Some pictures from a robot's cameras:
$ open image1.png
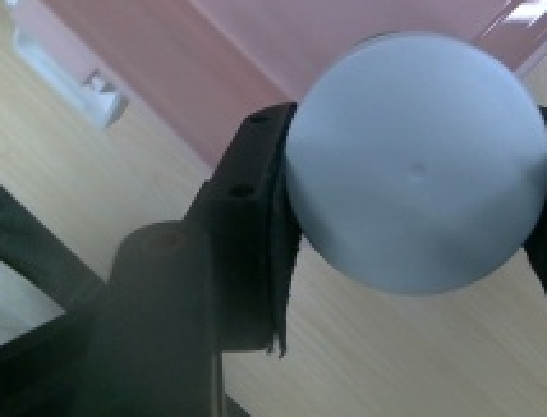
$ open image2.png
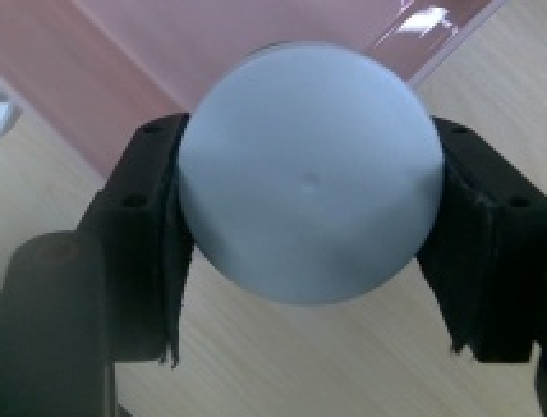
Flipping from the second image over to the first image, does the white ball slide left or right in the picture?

right

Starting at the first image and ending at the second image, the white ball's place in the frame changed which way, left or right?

left

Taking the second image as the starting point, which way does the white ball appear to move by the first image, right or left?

right

